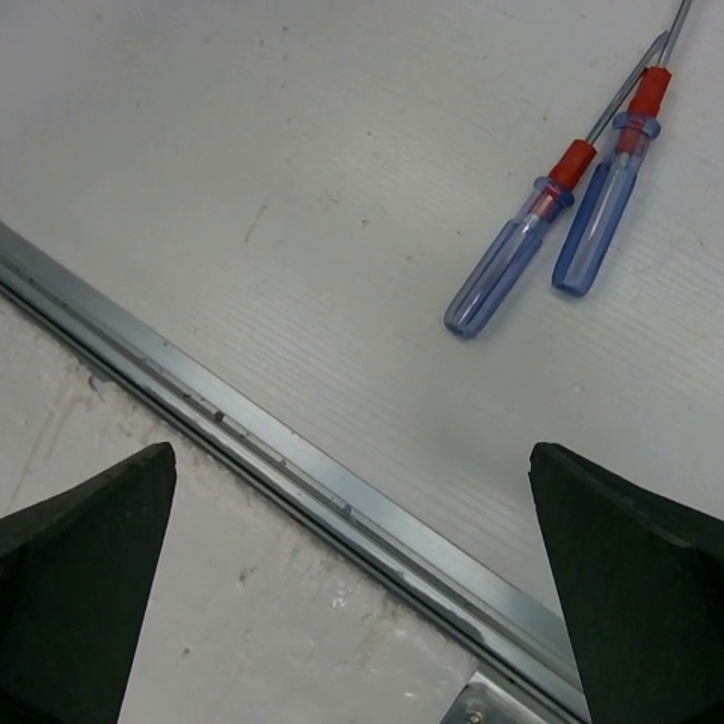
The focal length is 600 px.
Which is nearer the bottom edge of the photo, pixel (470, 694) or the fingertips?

pixel (470, 694)

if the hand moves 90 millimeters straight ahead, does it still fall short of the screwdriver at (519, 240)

yes

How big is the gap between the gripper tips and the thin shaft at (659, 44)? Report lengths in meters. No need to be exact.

0.24 meters

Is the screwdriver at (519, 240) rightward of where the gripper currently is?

yes

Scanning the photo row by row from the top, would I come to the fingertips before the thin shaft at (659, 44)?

no

